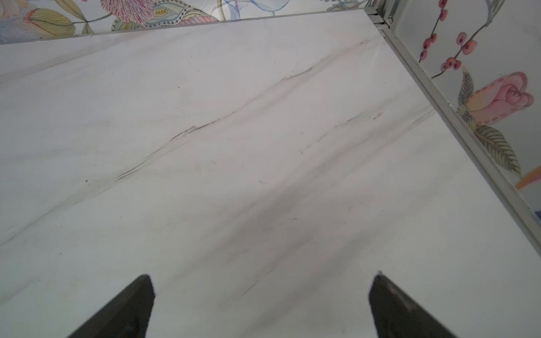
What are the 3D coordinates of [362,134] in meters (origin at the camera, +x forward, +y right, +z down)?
(0.253, 0.102, -0.036)

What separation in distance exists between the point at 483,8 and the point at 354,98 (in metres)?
0.191

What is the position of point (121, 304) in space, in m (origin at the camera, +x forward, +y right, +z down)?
(0.075, -0.051, 0.043)

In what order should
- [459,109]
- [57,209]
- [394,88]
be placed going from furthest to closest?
1. [459,109]
2. [394,88]
3. [57,209]

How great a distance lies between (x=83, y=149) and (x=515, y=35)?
0.498 m

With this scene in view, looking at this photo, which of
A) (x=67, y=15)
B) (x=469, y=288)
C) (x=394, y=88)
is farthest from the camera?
(x=67, y=15)

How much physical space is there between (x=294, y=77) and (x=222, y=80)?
0.096 metres

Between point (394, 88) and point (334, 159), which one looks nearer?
point (334, 159)

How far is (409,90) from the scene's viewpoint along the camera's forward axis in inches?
11.29

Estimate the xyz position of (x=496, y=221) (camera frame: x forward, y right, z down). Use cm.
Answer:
(20.7, 19.7, 4.3)

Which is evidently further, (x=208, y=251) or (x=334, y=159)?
(x=334, y=159)

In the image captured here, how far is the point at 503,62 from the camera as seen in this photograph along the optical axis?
0.271 m

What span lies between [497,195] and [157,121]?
1.170 ft

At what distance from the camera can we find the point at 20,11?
13.60 inches

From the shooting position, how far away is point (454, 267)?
0.188 meters

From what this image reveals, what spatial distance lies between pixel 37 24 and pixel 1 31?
0.065m

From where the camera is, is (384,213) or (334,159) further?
(334,159)

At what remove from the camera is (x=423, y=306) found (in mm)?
175

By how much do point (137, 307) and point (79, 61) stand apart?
0.384 meters

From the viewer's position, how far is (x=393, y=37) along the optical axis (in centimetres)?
39.0

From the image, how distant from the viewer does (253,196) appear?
0.215 m

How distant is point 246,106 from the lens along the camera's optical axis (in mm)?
272

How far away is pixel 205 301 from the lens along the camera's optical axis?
0.566 ft
